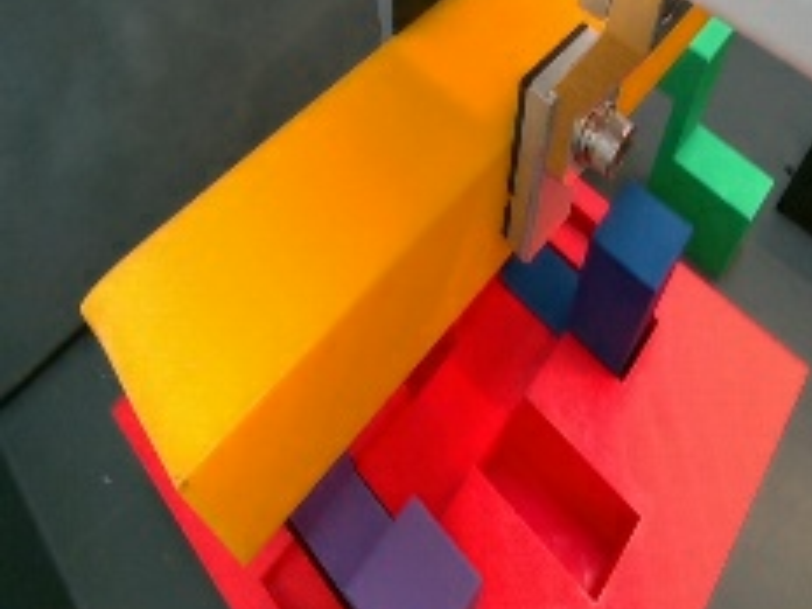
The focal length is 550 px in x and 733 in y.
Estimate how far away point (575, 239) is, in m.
0.30
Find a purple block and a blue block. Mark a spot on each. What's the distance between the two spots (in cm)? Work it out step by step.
Purple block: at (418, 593), depth ≈ 16.2 cm
Blue block: at (631, 257), depth ≈ 21.5 cm
Difference in the image plane ≈ 11.2 cm
Depth difference = 21.5 - 16.2 = 5.3 cm
Straight-line distance = √(difference in the image plane² + depth difference²) = √(11.2² + 5.3²) = 12.4 cm
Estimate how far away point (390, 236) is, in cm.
11.8
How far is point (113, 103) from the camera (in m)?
0.33
